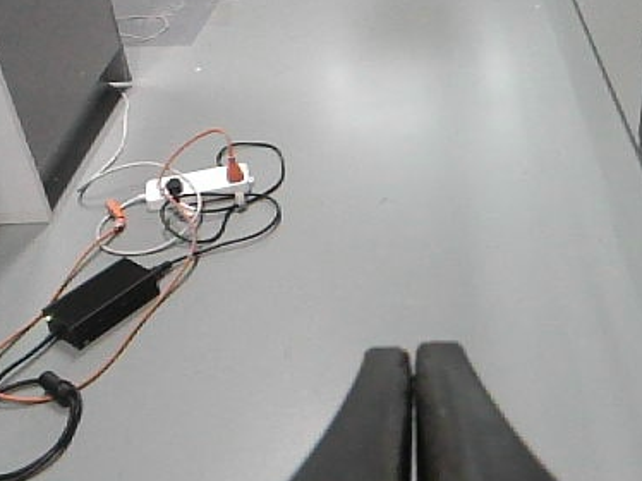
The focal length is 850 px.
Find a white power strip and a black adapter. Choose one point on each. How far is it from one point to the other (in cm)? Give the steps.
White power strip: at (211, 181), depth ≈ 178.7 cm
Black adapter: at (124, 286), depth ≈ 148.0 cm
Difference in the image plane ≈ 20.1 cm
Depth difference = 178.7 − 148.0 = 30.7 cm
Distance = √(difference in the image plane² + depth difference²) = √(20.1² + 30.7²) = 36.7 cm
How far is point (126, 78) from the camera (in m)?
2.25
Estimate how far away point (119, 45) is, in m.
2.24
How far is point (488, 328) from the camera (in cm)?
142.4
